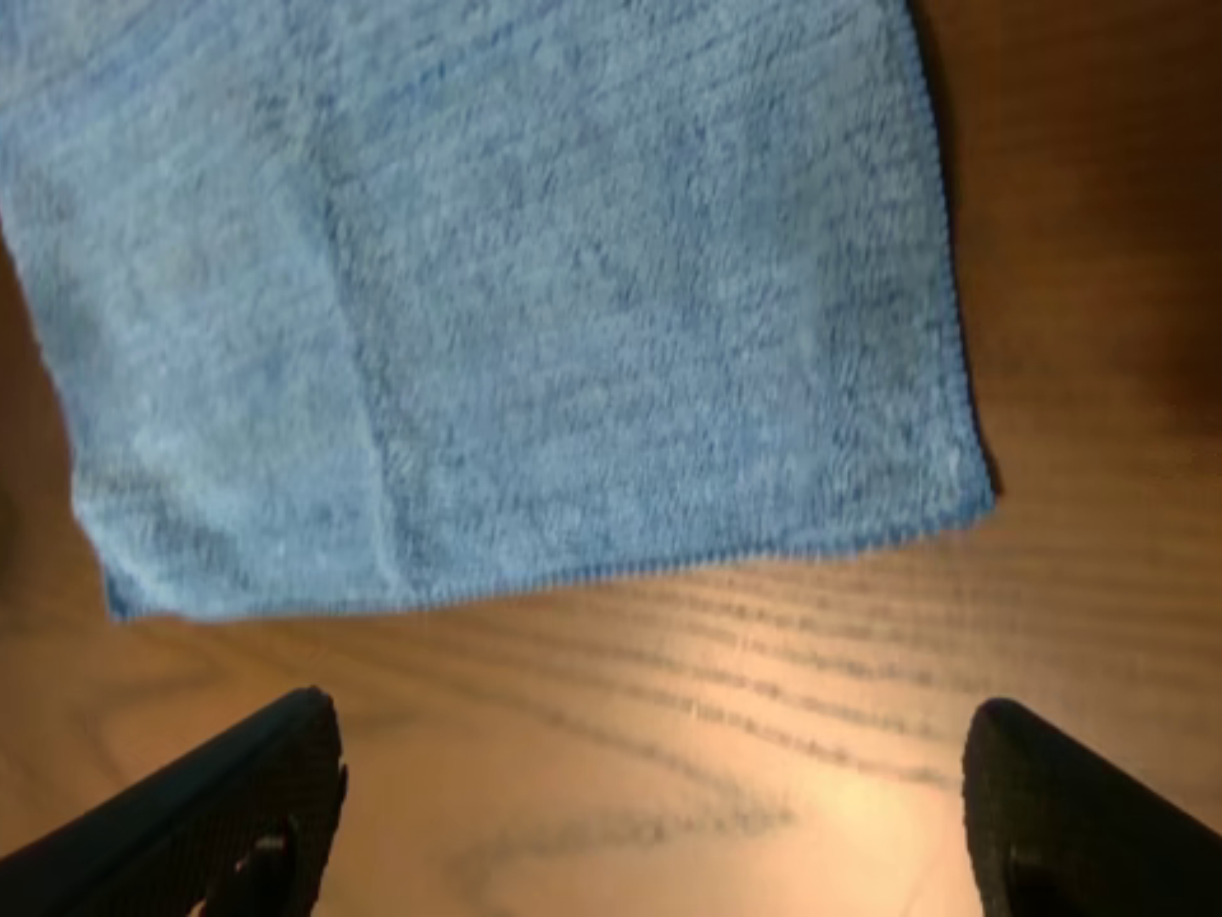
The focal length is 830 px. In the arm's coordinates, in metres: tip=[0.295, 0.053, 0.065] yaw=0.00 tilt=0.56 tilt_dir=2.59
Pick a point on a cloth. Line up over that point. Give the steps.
Cloth: at (487, 278)
Going straight down, the gripper lands at: (833, 584)
Offset right in the image ≈ -0.085 m
Offset up in the image ≈ 0.061 m
Image right, in the arm's axes = (cos(yaw), sin(yaw)) = (cos(0.00), sin(0.00)) = (1.000, 0.000)
Image up, in the arm's axes = (-sin(yaw), cos(yaw)) = (0.000, 1.000)
Move = offset right * image right + offset up * image up = -0.085 * (1.000, 0.000) + 0.061 * (0.000, 1.000) = (-0.085, 0.061) m
Goal = tip + move = (0.295, 0.053) + (-0.085, 0.061) = (0.210, 0.114) m
Distance to move = sqrt((-0.085)^2 + 0.061^2) = 0.105 m
Lined up already (within 0.02 m)? 0.105 >= 0.02, so no
